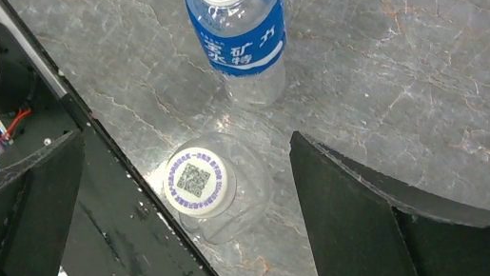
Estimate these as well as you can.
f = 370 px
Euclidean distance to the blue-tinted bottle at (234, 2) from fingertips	91 mm
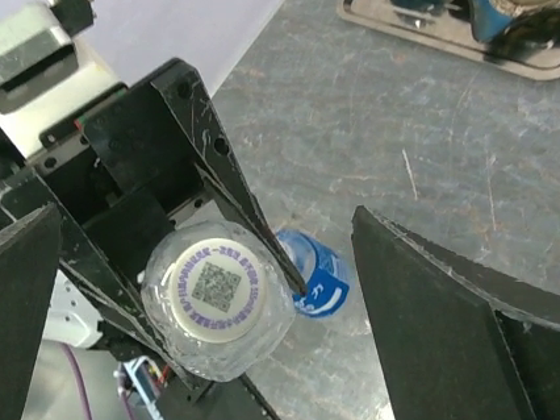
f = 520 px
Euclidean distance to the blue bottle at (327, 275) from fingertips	329 mm
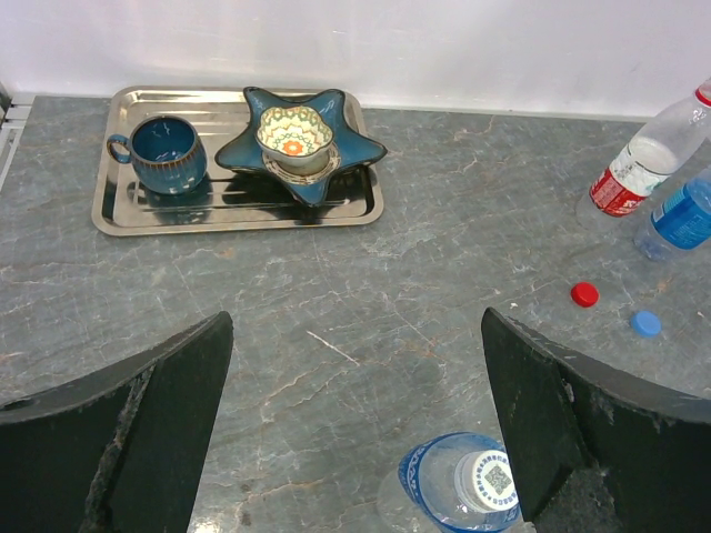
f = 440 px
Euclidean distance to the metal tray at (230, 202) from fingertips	441 mm
